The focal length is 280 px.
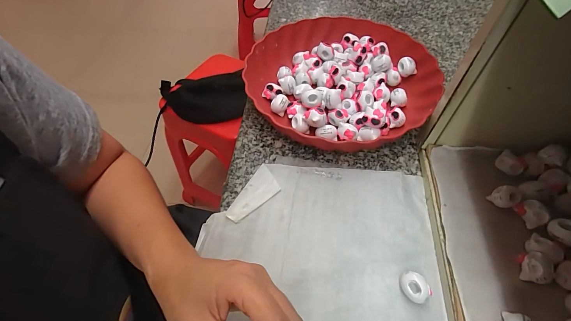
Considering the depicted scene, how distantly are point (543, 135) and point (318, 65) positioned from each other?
27.2cm

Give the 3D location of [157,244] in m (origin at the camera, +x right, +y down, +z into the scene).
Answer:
(-0.100, 0.066, 0.226)

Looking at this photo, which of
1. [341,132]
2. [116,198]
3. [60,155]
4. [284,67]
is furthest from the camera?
[284,67]

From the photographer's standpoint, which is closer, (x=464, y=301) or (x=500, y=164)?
(x=464, y=301)

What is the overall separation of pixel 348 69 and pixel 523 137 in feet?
0.728

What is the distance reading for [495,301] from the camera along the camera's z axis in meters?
0.223

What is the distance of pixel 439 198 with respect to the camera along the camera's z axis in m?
0.280

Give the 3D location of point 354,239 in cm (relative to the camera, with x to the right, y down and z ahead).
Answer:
(6.6, 7.6, 27.0)

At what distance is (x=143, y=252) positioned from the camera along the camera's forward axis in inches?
8.79

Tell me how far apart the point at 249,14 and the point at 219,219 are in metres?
1.744

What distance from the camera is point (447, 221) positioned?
0.860 ft

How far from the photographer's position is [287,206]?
295mm

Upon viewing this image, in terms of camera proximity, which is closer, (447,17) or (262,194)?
(262,194)

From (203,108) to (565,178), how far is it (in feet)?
2.291

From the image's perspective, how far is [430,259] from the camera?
0.259 meters

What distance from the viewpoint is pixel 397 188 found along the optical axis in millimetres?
299

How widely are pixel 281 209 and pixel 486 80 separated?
0.218 metres

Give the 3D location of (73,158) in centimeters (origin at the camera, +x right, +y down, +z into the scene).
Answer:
(-18.8, -0.1, 25.8)

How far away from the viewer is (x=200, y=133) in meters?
0.756

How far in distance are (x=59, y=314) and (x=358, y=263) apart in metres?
0.229

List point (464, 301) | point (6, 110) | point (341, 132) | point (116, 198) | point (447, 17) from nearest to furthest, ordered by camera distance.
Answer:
point (6, 110), point (464, 301), point (116, 198), point (341, 132), point (447, 17)

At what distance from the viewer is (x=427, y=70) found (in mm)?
368

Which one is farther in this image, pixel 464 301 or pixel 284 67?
pixel 284 67
